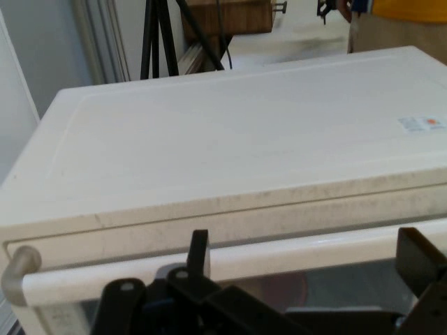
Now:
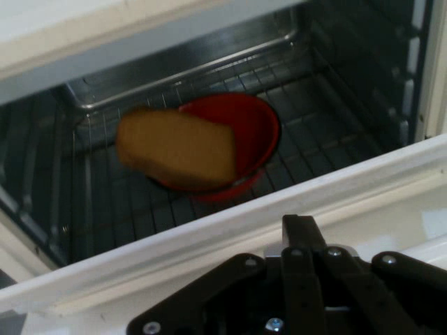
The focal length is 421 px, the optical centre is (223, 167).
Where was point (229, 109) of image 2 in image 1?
hidden
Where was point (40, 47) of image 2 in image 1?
[149, 217]
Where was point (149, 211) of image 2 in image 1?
out of view
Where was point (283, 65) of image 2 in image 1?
hidden
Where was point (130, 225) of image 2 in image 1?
out of view
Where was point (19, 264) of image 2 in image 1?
out of view
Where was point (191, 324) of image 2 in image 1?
on the gripper
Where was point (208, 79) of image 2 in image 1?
hidden
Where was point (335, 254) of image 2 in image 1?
on the gripper
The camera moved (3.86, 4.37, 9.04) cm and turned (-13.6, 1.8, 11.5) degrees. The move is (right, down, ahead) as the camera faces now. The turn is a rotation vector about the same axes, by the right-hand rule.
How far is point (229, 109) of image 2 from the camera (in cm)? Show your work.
Same point in image 1: hidden, so can't triangulate
Depth by eye ≈ 48.7 cm
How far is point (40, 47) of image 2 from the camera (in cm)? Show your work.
Same point in image 1: (149, 217)
Lens distortion: small
With the camera's turn undone = (149, 217) rotated by (13.6, -1.8, -11.5) degrees = (137, 132)
Disparity in x = 137 - 40 = 97 px
Pixels from centre = 137 - 223 = -86 px
Depth = (focal length · move right - pixels from centre · move ahead) / disparity = (421 · 3.86 - (-86) · 9.04) / 97 = (1625.06 - (-777.44)) / 97 = 2402.5 / 97 = 24.8 cm
